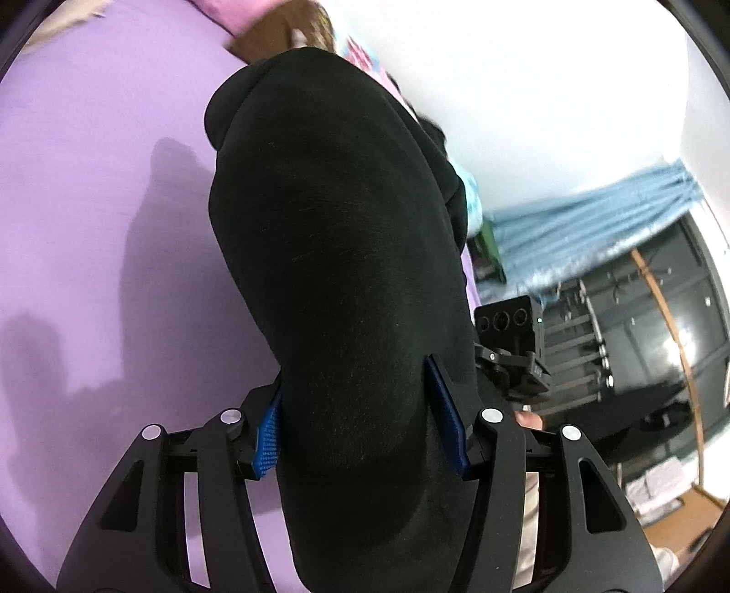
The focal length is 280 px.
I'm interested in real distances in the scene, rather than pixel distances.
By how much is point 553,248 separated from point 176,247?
6.003ft

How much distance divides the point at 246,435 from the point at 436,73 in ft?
4.440

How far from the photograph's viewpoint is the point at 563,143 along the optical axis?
44.19 inches

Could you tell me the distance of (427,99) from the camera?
103.0cm

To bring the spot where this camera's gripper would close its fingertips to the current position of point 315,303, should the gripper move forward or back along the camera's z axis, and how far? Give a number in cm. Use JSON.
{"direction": "back", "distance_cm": 3.3}

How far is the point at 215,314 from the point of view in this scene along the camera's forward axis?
277 millimetres

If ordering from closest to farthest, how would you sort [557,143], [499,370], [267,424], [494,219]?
[267,424]
[499,370]
[557,143]
[494,219]

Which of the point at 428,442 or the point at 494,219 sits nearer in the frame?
the point at 428,442

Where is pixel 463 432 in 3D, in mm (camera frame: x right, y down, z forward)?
(31, 41, 73)

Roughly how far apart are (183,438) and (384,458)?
6.7 centimetres

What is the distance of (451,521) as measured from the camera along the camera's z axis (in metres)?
0.088

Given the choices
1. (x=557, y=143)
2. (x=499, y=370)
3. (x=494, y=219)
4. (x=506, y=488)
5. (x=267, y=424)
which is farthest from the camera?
(x=494, y=219)

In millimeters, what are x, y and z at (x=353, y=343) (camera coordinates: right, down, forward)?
(-2, 16, 94)

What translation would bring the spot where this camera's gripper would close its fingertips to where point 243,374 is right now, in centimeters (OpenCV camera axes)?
(-12.8, 5.1, 15.0)

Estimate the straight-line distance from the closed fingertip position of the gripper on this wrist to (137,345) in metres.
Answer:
0.211

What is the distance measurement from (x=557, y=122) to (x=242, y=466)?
175.4cm

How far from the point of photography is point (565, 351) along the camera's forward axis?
1392mm

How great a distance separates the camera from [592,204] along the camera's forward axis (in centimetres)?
130.1

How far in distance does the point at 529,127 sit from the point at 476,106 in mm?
340

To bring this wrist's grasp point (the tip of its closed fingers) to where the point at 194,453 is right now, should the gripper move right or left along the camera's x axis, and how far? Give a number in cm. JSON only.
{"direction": "left", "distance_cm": 4.8}

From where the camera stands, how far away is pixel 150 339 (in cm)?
20.5

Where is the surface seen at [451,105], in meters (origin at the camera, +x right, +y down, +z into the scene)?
(0.426, -0.896, 1.051)

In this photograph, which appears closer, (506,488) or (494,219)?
(506,488)

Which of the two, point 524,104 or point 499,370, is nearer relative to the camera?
point 499,370

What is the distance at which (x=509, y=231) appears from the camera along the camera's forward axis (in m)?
1.665

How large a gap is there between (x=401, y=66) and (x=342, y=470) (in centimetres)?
131.2

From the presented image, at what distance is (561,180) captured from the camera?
54.30 inches
